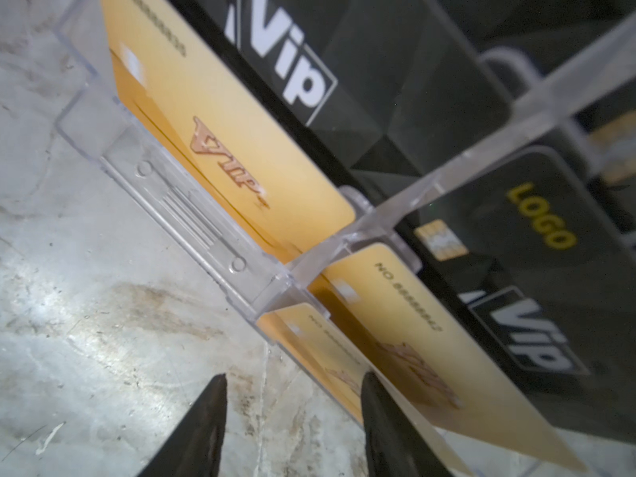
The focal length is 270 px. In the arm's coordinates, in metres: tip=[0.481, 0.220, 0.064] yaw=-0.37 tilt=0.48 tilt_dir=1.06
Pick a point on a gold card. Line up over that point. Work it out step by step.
Gold card: pixel (463, 393)
Where the gripper would land: (287, 349)
Error right in the image ≈ 0.053 m
Error up in the image ≈ 0.004 m
Image right, in the arm's axes = (cos(yaw), sin(yaw)) = (cos(-0.37), sin(-0.37)) = (0.932, -0.362)
Image up, in the arm's axes = (-sin(yaw), cos(yaw)) = (0.362, 0.932)
Move = error right · image right + error up · image up = 0.053 · (0.932, -0.362) + 0.004 · (0.362, 0.932) = (0.051, -0.015) m
Goal = tip + move = (0.481, 0.220) + (0.051, -0.015) = (0.532, 0.205) m
Length of the move = √(0.051² + (-0.015)²) = 0.053 m
Lined up to begin with (within 0.02 m)? 0.053 ≥ 0.02, so no
